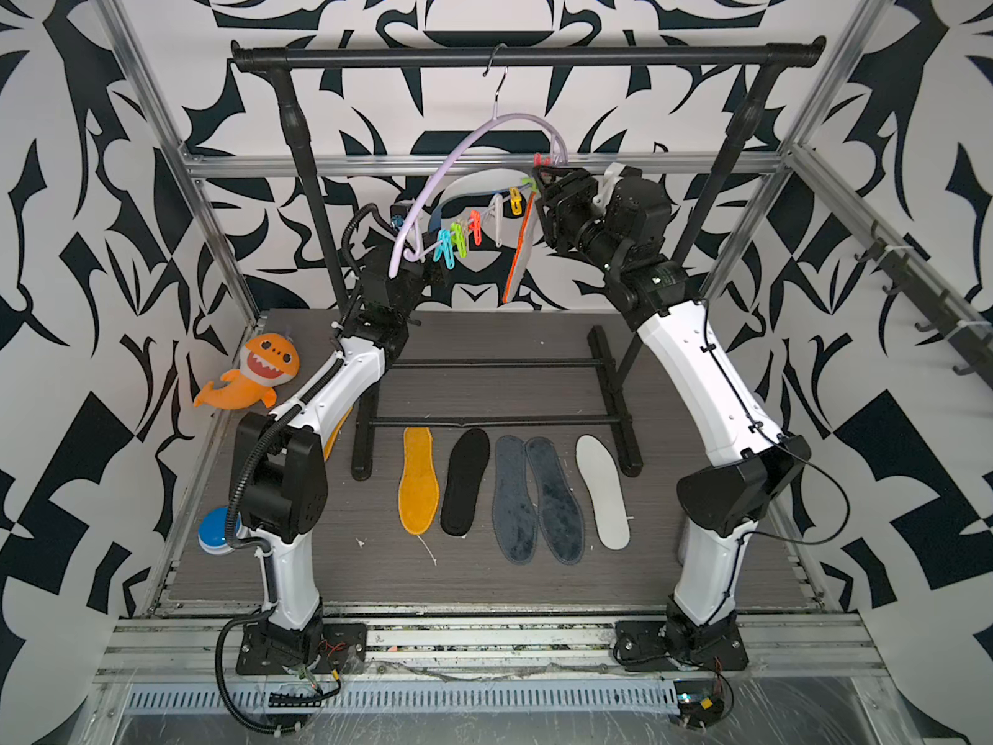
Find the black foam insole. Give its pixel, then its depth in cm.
(470, 456), 97.9 cm
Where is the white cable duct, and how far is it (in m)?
(597, 695), 0.719 m
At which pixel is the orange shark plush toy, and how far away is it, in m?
(268, 360), 1.024 m
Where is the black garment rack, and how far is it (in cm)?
(767, 55), 53.4 cm
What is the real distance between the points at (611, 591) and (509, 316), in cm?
69.8
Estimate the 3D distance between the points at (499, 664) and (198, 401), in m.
0.780
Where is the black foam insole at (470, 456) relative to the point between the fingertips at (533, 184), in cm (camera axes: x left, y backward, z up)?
8.5, -27.2, -46.0
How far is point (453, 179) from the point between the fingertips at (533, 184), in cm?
14.8
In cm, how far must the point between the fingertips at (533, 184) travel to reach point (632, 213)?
21.5
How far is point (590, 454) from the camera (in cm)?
97.0
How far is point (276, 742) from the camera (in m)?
0.679
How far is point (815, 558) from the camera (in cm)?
89.4
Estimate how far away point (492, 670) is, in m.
0.742
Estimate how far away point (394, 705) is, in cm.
70.8
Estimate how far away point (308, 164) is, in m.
0.629
